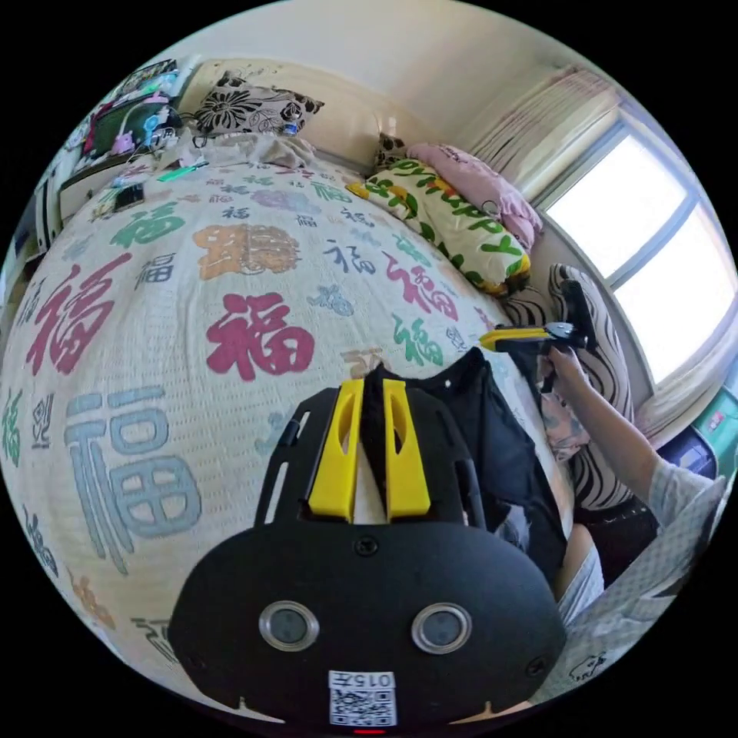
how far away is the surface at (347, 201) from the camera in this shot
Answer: roughly 573mm
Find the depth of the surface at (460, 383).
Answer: roughly 342mm
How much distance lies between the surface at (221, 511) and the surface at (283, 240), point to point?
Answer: roughly 402mm
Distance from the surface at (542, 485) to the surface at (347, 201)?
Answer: roughly 979mm
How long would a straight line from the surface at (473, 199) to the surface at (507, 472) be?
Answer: roughly 1030mm
